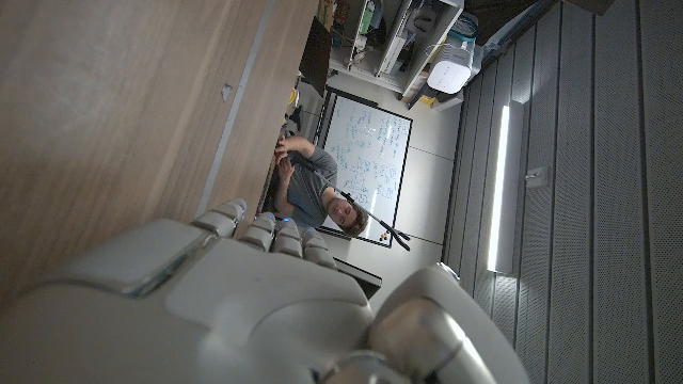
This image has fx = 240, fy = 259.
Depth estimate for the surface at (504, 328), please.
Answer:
~1.64 m
